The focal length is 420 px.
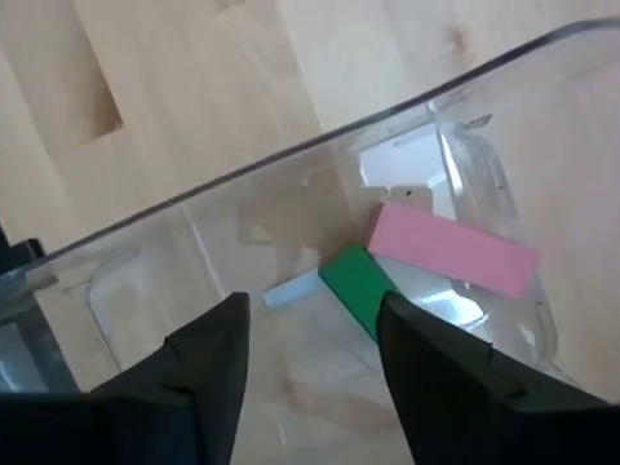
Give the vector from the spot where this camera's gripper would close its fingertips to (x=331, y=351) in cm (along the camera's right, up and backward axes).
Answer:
(0.9, -4.6, -12.1)

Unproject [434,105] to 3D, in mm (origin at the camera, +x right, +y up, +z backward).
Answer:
(59, 61, -206)

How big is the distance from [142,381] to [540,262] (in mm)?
213

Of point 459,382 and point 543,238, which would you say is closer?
point 459,382

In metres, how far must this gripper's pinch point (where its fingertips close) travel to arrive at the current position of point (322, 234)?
0.111

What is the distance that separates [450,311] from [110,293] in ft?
0.610

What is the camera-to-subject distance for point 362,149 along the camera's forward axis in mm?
211

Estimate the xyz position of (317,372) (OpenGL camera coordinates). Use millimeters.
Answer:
(3, -78, -233)

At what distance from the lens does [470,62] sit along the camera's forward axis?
7.98 inches

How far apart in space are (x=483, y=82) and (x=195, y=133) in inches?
5.60

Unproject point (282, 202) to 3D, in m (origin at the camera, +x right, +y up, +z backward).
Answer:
(-0.015, 0.016, -0.216)

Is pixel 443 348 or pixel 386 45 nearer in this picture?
pixel 443 348

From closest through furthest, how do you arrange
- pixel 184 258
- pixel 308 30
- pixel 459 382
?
pixel 459 382 → pixel 308 30 → pixel 184 258

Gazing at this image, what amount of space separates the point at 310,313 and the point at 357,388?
0.051 metres

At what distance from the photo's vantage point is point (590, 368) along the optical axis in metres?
0.229

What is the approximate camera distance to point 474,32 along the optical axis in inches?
7.89

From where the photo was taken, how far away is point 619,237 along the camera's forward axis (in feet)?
0.710

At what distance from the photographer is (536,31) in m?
0.200

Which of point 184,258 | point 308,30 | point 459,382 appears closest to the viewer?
point 459,382

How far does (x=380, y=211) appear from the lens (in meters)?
0.203

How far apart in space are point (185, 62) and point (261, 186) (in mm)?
73

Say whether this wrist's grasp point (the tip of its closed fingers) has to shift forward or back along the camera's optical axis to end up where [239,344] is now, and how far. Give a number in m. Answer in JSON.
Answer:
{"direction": "back", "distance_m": 0.025}

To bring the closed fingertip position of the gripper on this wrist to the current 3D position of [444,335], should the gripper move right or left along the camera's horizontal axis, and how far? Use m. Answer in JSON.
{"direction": "right", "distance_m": 0.024}

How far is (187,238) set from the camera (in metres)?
0.221

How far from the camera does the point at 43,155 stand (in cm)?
21.5

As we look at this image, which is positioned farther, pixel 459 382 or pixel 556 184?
pixel 556 184

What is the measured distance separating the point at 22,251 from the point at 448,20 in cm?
25.3
